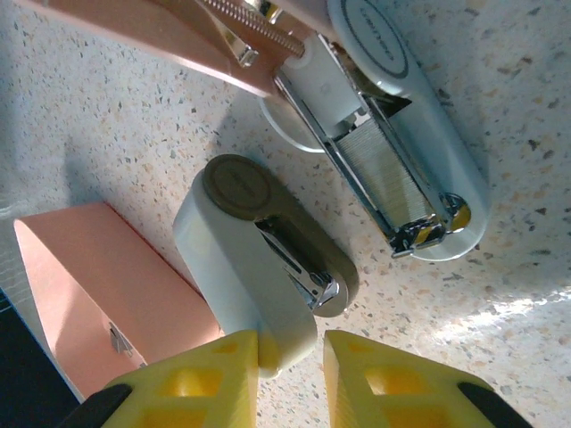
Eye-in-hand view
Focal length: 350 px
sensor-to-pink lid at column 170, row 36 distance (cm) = 6.4
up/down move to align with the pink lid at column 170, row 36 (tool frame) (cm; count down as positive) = -7.4
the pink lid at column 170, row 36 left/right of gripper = left
